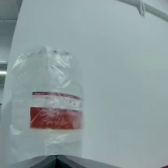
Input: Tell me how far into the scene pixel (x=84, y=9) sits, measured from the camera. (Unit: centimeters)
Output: Roughly 82.4 centimeters.
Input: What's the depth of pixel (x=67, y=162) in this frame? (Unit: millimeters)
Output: About 86 millimeters from the camera.
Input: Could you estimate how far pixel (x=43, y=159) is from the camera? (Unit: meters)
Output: 0.085 meters, roughly.
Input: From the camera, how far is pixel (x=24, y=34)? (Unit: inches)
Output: Around 24.5 inches.
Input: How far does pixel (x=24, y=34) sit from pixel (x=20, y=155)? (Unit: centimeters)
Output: Straight line: 65.1 centimeters.
